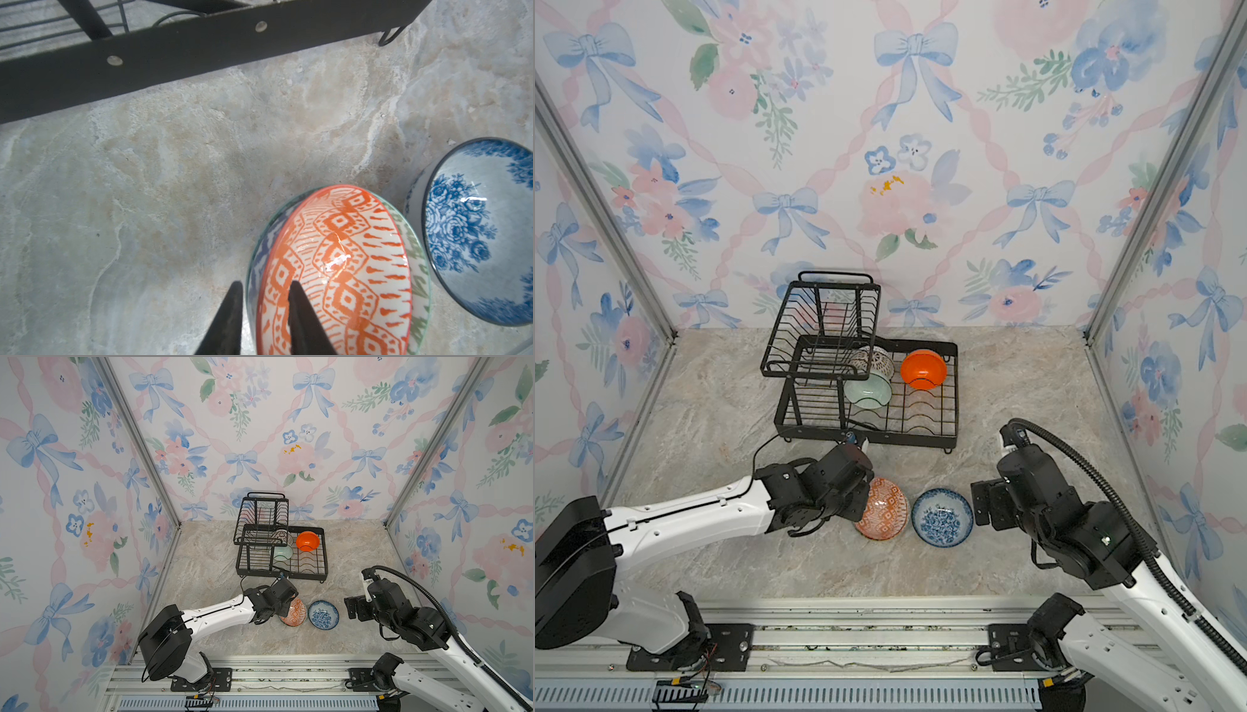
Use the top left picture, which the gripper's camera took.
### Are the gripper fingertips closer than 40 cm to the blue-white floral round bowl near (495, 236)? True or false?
true

